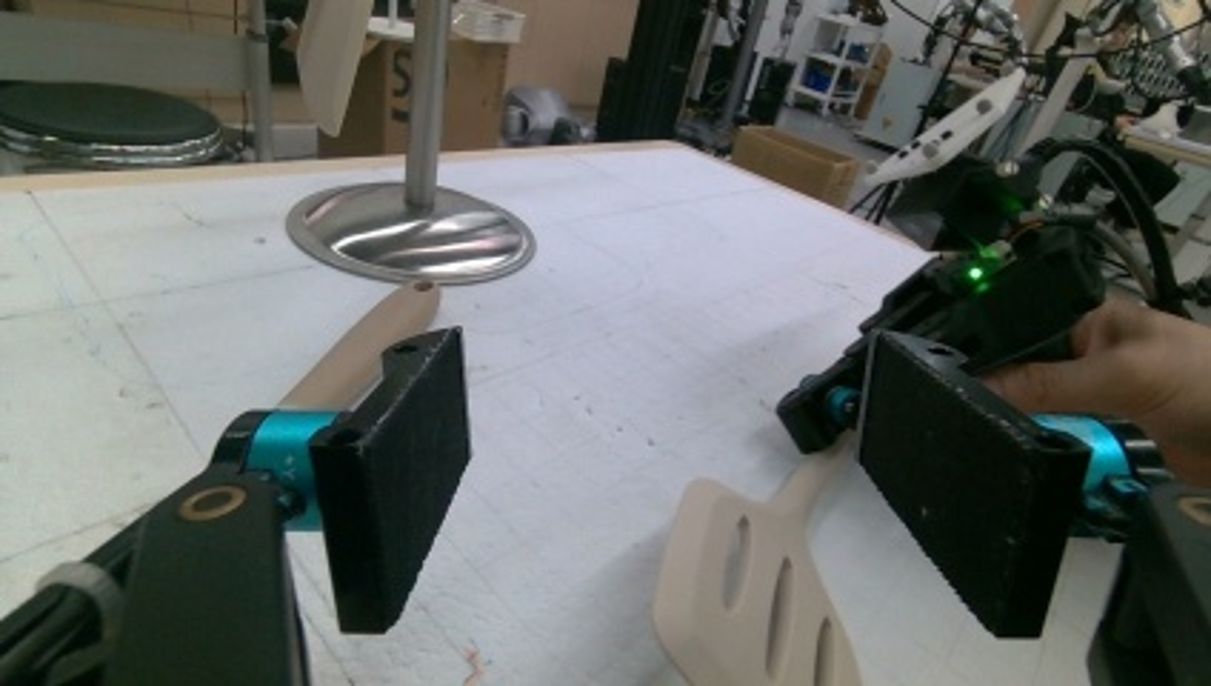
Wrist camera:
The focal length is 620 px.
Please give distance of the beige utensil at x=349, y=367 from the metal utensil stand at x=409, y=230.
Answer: About 14.7 cm
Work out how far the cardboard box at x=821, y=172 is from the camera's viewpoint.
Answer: About 211.2 cm
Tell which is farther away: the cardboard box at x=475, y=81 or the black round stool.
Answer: The cardboard box
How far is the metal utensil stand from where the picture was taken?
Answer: About 36.4 cm
